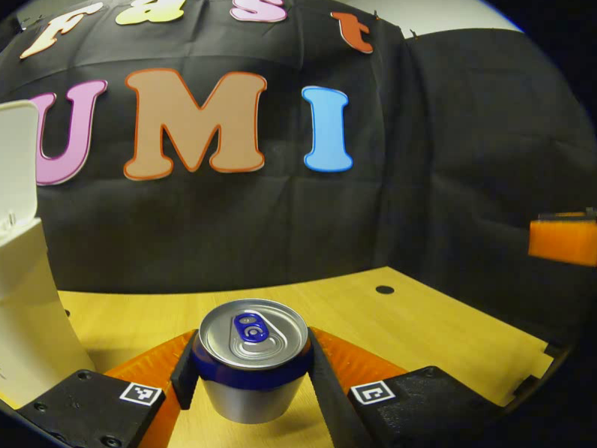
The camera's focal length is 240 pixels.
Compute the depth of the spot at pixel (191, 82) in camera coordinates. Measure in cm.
Looks like 41.0 cm.
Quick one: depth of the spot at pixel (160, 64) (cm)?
36.8 cm from the camera.
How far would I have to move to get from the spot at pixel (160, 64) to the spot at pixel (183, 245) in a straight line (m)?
Around 0.520 m.
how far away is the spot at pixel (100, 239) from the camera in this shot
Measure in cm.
Roughly 41.7 cm from the viewpoint.
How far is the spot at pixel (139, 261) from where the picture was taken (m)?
0.478 m, roughly.
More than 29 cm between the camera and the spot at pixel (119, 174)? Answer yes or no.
Yes.
